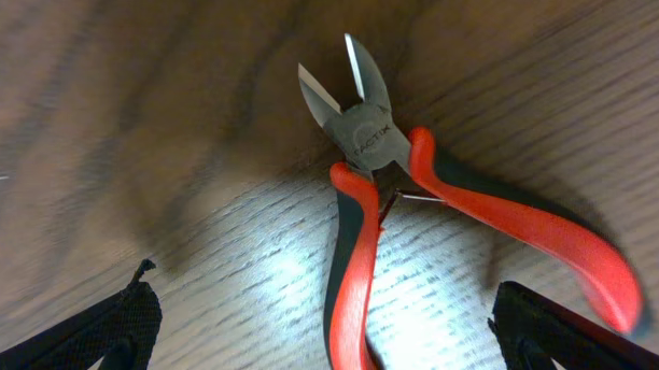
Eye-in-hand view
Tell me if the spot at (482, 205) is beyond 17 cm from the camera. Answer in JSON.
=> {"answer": false}
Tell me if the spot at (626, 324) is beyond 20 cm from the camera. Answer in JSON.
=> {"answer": false}
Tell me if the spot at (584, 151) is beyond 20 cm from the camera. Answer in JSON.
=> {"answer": false}
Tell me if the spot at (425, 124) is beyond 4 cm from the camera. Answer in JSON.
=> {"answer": true}
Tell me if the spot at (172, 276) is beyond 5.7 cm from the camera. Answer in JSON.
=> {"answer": true}
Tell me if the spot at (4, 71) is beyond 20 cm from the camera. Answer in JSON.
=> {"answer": false}
